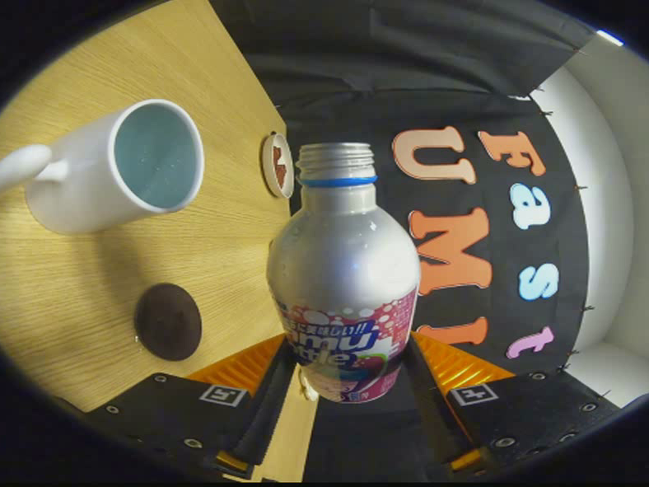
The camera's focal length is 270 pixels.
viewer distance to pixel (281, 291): 9.9 cm
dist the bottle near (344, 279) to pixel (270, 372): 5.9 cm
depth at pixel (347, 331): 9.6 cm
